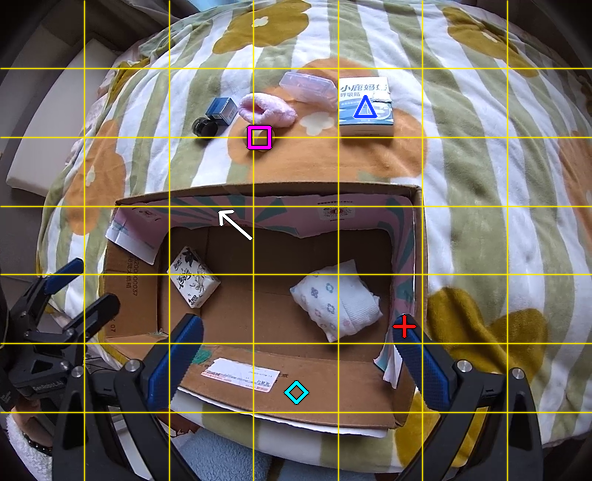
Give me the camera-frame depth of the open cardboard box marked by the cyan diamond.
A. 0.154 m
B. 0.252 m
A. 0.154 m
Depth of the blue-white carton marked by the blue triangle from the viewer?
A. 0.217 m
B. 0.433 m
A. 0.217 m
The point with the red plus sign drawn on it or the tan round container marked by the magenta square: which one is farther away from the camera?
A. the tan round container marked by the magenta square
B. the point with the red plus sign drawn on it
A. the tan round container marked by the magenta square
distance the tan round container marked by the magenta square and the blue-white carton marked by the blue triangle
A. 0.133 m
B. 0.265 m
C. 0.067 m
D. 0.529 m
A. 0.133 m
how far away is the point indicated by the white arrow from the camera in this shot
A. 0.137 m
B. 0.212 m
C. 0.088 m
B. 0.212 m
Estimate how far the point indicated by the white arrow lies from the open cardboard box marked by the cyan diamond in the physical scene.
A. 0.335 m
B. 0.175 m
B. 0.175 m
